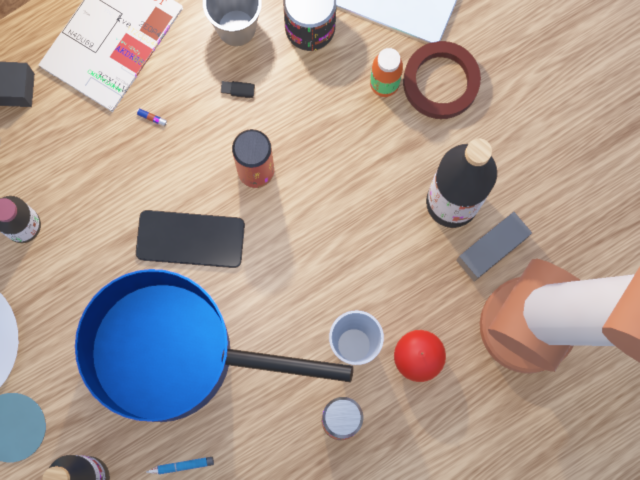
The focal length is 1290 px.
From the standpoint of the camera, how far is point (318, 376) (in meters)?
1.666

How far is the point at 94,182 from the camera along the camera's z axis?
1.844 metres

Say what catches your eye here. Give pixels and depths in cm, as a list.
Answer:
- cup (233,18): 188.4 cm

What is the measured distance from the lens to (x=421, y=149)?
73.05 inches

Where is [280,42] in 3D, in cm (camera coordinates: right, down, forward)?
(-5.8, -28.8, 188.2)

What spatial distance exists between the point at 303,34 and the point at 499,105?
304mm

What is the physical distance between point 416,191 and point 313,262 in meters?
0.180

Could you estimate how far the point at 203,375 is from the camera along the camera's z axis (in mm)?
1793

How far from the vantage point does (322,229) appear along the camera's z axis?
72.21 inches

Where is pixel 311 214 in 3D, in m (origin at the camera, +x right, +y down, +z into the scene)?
(-0.012, -0.036, 1.838)

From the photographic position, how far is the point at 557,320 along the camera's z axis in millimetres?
1520

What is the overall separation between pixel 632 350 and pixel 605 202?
57.4 centimetres

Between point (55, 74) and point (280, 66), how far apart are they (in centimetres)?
32.5

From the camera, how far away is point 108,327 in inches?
71.03

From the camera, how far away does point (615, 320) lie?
1269 mm

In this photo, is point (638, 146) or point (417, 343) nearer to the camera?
point (417, 343)
